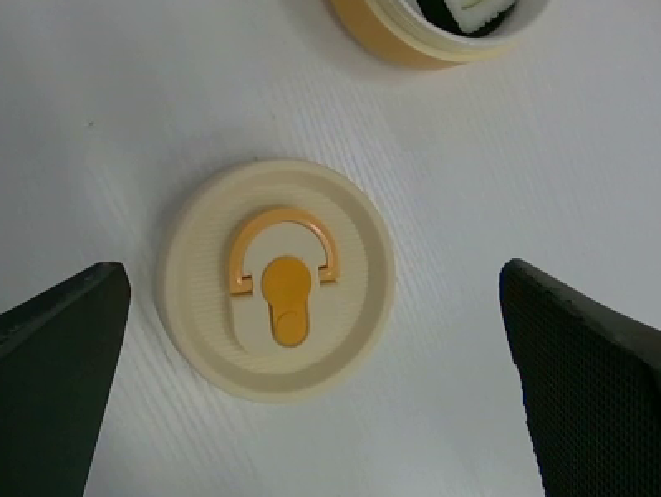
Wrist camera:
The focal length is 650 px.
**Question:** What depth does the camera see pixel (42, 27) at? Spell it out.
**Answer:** Twenty-seven centimetres

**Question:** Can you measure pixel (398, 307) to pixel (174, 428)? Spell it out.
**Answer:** Thirteen centimetres

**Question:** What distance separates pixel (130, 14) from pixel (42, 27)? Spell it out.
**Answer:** Four centimetres

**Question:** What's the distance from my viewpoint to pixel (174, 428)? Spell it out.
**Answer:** Thirty-one centimetres

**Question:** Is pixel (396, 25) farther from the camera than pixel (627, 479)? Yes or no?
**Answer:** Yes

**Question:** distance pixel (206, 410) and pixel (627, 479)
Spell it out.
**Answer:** Twenty-four centimetres

